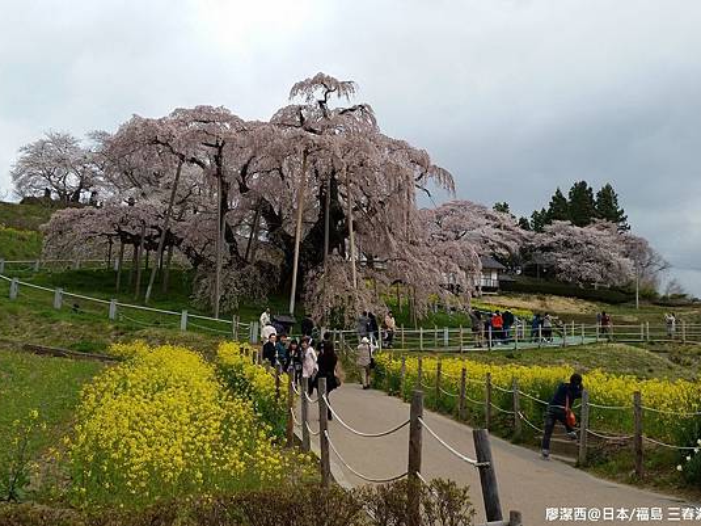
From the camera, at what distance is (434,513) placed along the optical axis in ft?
14.2

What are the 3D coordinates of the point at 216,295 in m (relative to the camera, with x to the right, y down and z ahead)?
(-5.66, 1.39, 28.80)

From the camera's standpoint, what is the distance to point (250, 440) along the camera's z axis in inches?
335

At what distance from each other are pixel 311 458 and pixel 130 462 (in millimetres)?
2979

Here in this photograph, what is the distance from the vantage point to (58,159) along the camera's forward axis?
6592 cm

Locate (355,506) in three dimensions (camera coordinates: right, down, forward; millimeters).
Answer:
(33, 1557, 4364)

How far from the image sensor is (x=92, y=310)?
27.9 metres

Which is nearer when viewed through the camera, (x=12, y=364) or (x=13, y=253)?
(x=12, y=364)

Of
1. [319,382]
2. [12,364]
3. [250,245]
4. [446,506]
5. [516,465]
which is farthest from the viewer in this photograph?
[250,245]

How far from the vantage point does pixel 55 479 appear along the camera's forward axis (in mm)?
7355

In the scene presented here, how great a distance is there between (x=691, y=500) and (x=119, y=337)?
19302 millimetres

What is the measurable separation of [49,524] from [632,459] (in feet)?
28.0

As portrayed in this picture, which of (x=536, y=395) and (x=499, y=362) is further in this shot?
(x=499, y=362)

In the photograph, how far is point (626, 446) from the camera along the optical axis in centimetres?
1041

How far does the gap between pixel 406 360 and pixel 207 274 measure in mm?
15310

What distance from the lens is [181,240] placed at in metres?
35.7

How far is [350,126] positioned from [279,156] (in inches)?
135

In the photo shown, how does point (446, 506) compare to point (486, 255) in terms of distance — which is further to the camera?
point (486, 255)

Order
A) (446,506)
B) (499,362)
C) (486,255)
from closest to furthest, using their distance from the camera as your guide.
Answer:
(446,506)
(499,362)
(486,255)

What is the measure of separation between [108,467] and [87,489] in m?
0.27

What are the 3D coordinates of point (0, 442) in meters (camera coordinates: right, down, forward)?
(-4.91, 2.52, 9.51)

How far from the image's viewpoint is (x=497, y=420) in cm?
1367

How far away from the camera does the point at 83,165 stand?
65709 mm
